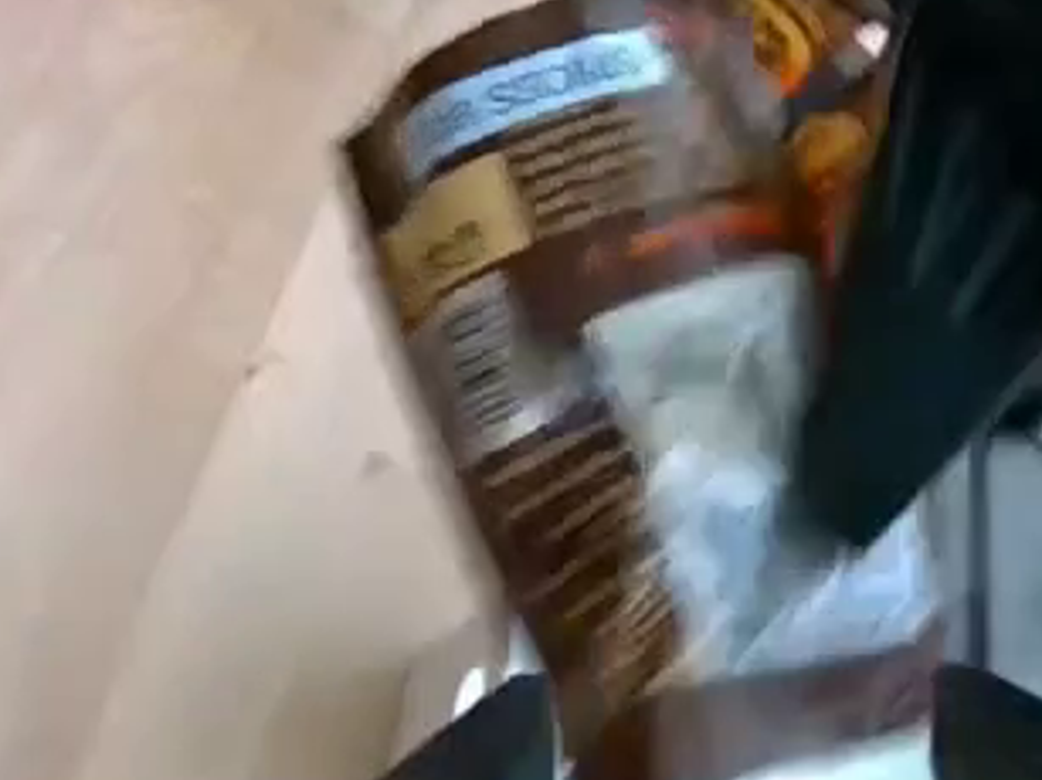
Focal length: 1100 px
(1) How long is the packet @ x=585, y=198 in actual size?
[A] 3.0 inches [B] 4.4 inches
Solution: B
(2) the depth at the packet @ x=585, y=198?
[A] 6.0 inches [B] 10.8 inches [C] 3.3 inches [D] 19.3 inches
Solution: A
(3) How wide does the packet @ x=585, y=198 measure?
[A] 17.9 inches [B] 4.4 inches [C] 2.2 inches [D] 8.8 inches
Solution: C
